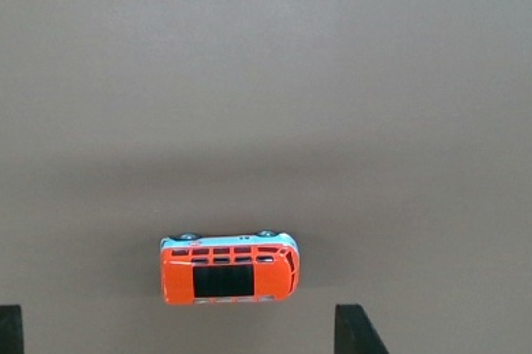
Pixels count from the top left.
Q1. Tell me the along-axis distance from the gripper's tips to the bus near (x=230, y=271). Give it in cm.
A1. 26.4 centimeters.

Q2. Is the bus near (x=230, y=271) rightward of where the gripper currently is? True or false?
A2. True.

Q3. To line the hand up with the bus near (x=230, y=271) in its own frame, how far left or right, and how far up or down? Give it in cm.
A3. Right 2.4 centimeters, then down 9.0 centimeters.

